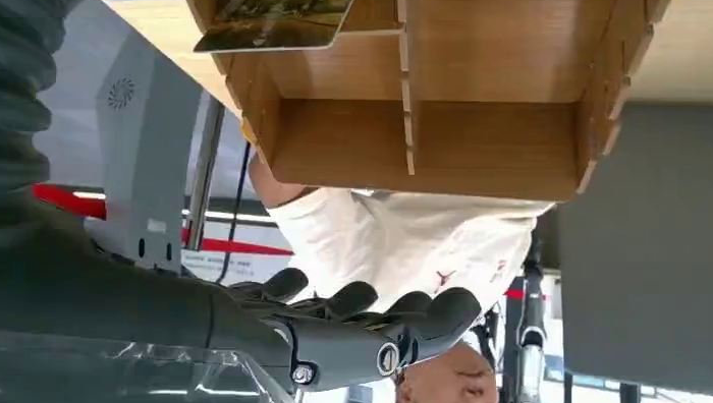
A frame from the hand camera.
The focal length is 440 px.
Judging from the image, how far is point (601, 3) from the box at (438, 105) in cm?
10.5 centimetres

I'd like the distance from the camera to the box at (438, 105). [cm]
29.1 centimetres

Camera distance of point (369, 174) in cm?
28.7 centimetres

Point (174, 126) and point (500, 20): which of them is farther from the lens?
point (174, 126)

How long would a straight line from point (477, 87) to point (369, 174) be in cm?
8.6 centimetres

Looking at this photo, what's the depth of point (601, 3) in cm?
21.4 centimetres

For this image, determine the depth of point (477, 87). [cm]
27.5 centimetres

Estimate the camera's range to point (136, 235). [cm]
111.5 centimetres

